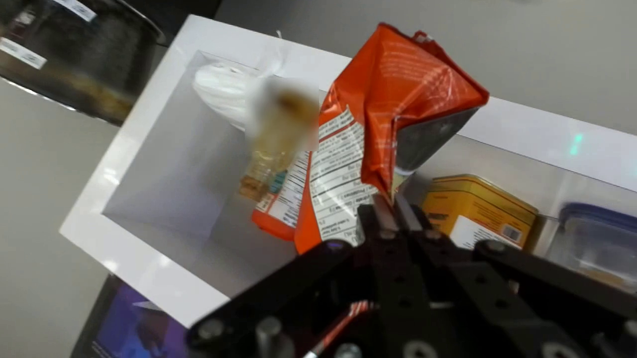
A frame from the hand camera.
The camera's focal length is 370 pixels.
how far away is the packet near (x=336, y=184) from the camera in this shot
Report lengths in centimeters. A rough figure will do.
~18 centimeters

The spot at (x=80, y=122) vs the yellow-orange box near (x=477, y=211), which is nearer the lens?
the yellow-orange box near (x=477, y=211)

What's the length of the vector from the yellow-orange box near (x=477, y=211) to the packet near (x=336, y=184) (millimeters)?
~235 millimeters

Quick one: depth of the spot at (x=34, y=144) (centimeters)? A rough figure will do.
~74 centimeters

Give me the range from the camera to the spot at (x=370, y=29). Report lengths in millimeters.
~598 millimeters

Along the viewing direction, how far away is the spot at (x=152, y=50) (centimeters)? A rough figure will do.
~45 centimeters

